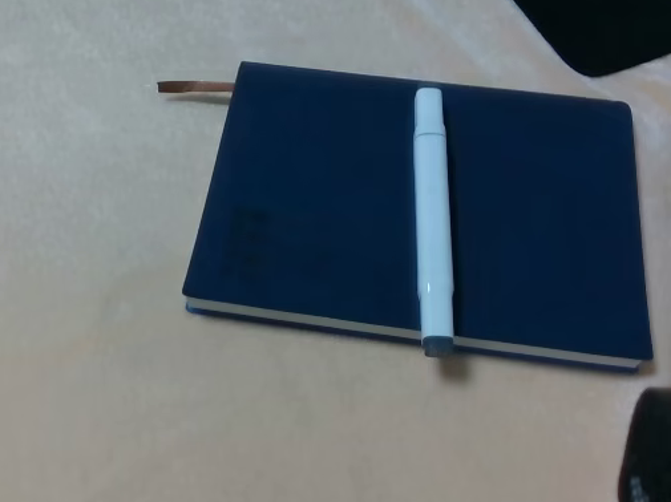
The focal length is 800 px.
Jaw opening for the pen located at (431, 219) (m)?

Around 0.016 m

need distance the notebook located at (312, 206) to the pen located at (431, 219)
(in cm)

Around 5.7 cm

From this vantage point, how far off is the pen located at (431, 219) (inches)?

Around 14.8 in

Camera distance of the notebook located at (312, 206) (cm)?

Around 39.4 cm

